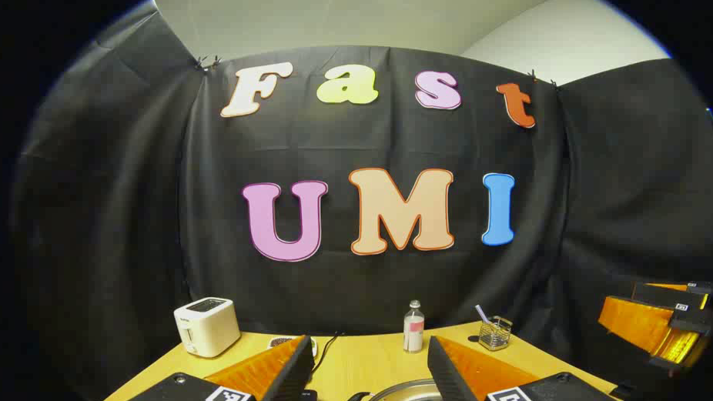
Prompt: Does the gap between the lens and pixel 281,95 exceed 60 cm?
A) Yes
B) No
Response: A

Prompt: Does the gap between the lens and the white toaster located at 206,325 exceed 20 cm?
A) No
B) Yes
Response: B

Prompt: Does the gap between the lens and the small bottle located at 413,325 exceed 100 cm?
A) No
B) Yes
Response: A

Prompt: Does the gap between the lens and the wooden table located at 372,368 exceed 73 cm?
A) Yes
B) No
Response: B

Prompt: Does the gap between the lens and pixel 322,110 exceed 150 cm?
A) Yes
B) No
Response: B

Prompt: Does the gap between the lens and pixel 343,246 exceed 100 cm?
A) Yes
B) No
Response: B

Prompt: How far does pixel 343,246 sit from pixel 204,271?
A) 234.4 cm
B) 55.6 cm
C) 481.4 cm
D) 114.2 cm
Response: B

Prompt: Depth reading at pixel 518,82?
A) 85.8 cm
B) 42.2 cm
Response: A

